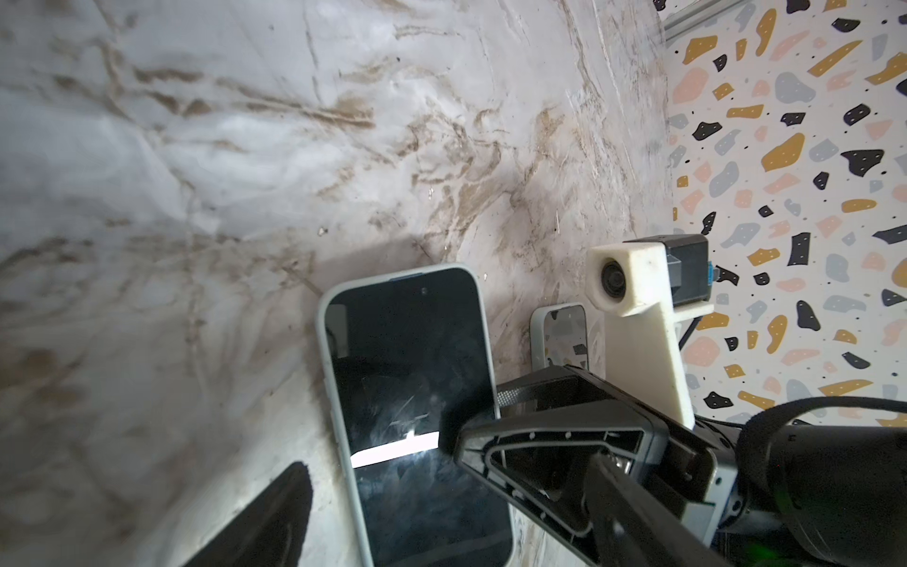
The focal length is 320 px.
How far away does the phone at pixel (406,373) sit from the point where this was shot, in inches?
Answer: 5.2
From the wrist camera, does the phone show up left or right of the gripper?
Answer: left
